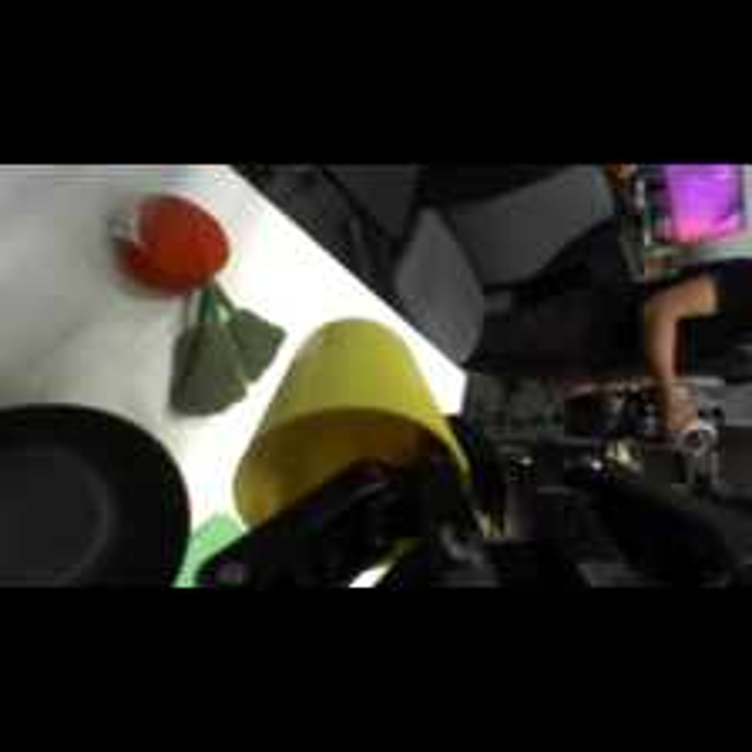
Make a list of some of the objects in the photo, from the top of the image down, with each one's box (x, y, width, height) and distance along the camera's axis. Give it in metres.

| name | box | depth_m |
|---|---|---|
| gray chair | [440, 164, 184, 125] | 1.256 |
| gray chair | [393, 212, 94, 151] | 1.226 |
| black frying pan | [0, 406, 188, 182] | 0.300 |

